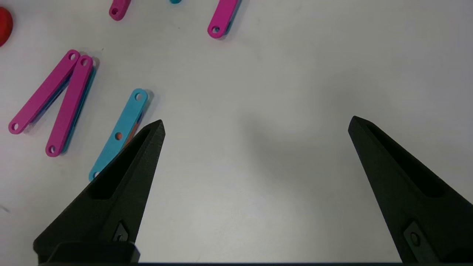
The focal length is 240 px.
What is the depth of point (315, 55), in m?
0.26
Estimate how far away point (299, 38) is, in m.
0.27
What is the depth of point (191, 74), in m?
0.28
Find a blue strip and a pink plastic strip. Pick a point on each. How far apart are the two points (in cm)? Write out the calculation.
Blue strip: at (130, 116), depth ~ 27.2 cm
Pink plastic strip: at (71, 102), depth ~ 28.8 cm
Gap in the image plane ~ 8.2 cm
Depth gap = 28.8 - 27.2 = 1.6 cm
Distance = sqrt(gap in the image plane**2 + depth gap**2) = sqrt(8.2**2 + 1.6**2) = 8.4 cm
